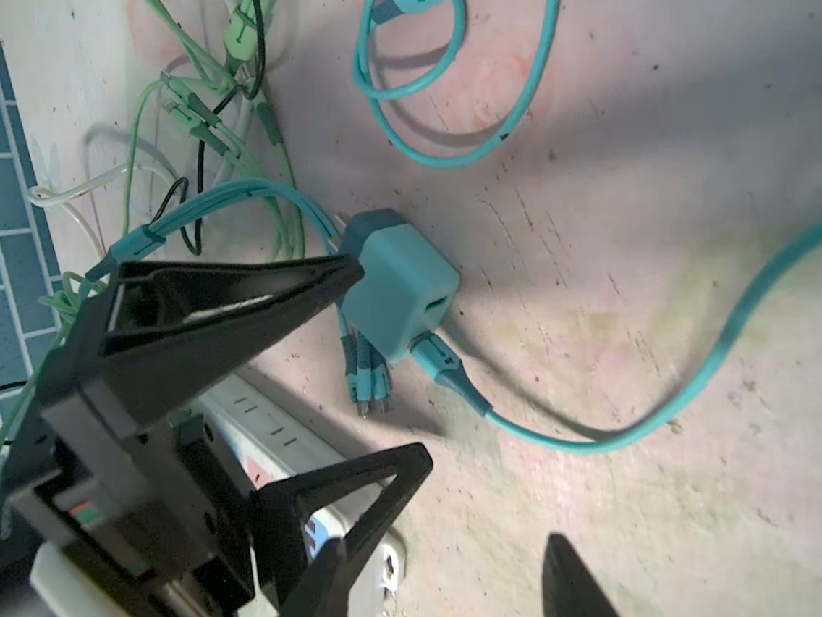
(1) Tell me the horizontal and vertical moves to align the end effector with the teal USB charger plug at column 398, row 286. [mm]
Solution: 12 mm left, 4 mm up.
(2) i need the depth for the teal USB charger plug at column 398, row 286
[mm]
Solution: Roughly 182 mm.
